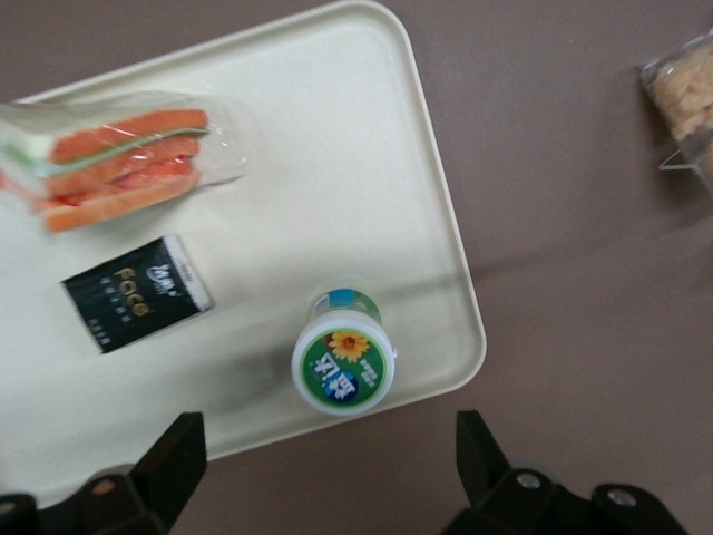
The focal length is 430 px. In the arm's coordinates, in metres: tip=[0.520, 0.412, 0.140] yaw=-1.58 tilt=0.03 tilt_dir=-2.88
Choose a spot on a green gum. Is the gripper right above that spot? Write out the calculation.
Green gum: pixel (342, 361)
Going straight down, the gripper lands at: (342, 349)
Gap right in the image: about -0.001 m
Gap up in the image: about -0.007 m
Image right, in the arm's axes = (cos(yaw), sin(yaw)) = (cos(-1.58), sin(-1.58)) = (-0.009, -1.000)
Image up, in the arm's axes = (-sin(yaw), cos(yaw)) = (1.000, -0.009)
Move = gap right * image right + gap up * image up = -0.001 * (-0.009, -1.000) + (-0.007) * (1.000, -0.009) = (-0.007, 0.001) m
Goal = tip + move = (0.520, 0.412) + (-0.007, 0.001) = (0.513, 0.413) m
Distance to move = sqrt((-0.007)^2 + 0.001^2) = 0.007 m
Lined up (within 0.02 m)? 0.007 < 0.02, so yes
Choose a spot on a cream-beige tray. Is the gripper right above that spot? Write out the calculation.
Cream-beige tray: pixel (334, 168)
Going straight down, the gripper lands at: (342, 349)
Gap right in the image: about -0.006 m
Gap up in the image: about 0.098 m
Image right, in the arm's axes = (cos(yaw), sin(yaw)) = (cos(-1.58), sin(-1.58)) = (-0.009, -1.000)
Image up, in the arm's axes = (-sin(yaw), cos(yaw)) = (1.000, -0.009)
Move = gap right * image right + gap up * image up = -0.006 * (-0.009, -1.000) + 0.098 * (1.000, -0.009) = (0.098, 0.005) m
Goal = tip + move = (0.520, 0.412) + (0.098, 0.005) = (0.618, 0.417) m
Distance to move = sqrt(0.098^2 + 0.005^2) = 0.098 m
Lined up (within 0.02 m)? 0.098 >= 0.02, so no
